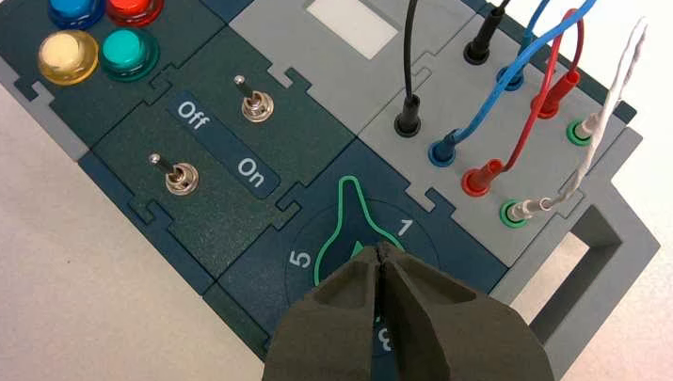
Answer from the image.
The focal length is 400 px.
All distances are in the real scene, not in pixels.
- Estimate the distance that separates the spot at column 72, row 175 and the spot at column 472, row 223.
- 0.285 m
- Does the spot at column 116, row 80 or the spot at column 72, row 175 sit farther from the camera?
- the spot at column 72, row 175
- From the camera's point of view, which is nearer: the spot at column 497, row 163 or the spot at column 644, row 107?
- the spot at column 497, row 163
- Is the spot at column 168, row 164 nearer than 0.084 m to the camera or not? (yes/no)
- no
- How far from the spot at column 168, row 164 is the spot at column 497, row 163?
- 0.149 m
